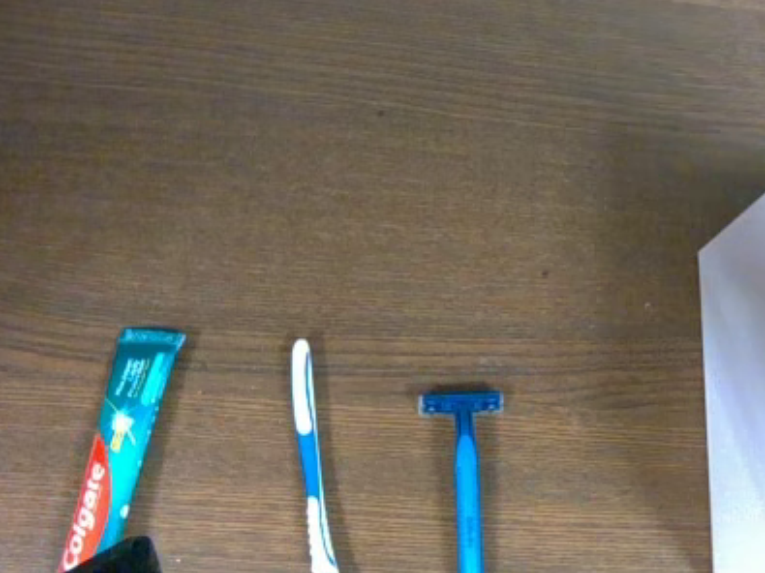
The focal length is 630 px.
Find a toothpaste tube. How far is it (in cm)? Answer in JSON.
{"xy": [148, 351], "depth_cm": 31.2}
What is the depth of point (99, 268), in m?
0.33
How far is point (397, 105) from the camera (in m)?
0.37
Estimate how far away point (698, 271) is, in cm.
36.4
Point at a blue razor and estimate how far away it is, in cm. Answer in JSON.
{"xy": [440, 403], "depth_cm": 32.1}
